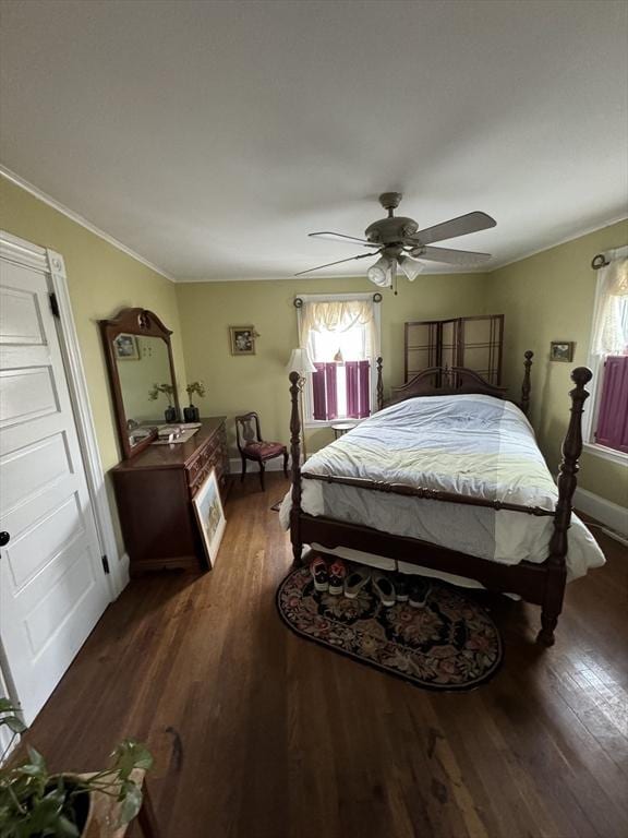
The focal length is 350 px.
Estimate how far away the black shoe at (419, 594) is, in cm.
215.0
